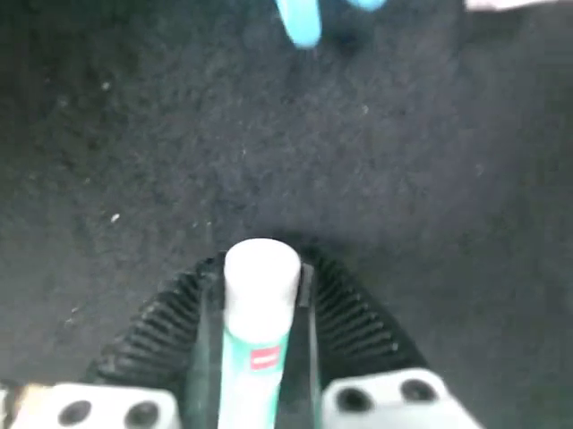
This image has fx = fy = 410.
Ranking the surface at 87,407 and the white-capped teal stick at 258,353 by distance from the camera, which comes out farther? the white-capped teal stick at 258,353
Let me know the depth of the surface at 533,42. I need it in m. 0.111 meters
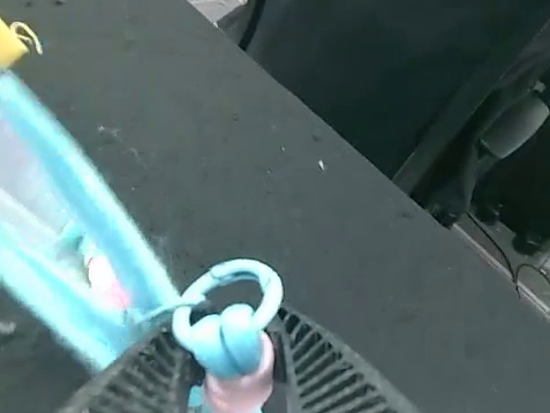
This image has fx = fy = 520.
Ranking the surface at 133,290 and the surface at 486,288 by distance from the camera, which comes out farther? the surface at 486,288
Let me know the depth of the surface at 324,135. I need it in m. 0.479 meters
